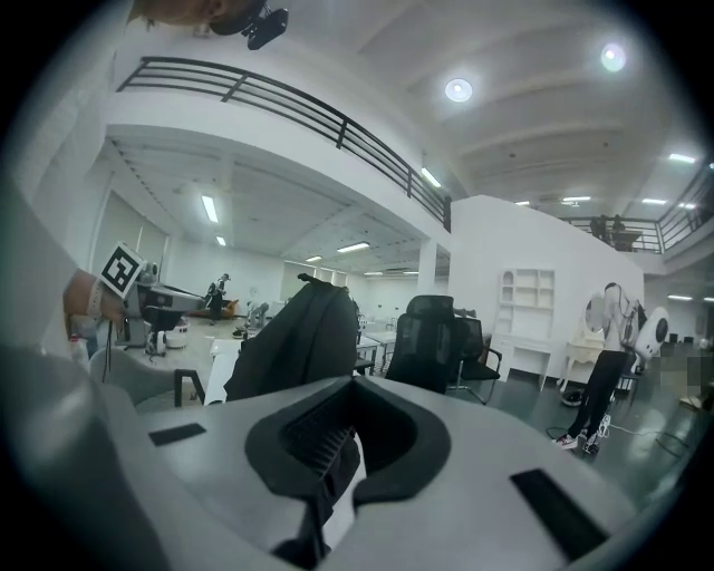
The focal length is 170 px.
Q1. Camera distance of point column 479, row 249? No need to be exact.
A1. 288 centimeters.

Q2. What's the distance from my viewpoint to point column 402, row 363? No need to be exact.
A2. 103 centimeters.

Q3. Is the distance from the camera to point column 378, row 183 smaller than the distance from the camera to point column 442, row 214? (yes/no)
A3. Yes.

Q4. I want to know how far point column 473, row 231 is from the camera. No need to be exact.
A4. 301 centimeters.

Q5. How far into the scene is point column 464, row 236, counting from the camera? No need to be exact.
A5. 316 centimeters.

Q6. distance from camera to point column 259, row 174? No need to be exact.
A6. 178 centimeters.

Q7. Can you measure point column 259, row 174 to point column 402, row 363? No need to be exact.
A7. 266 centimeters.

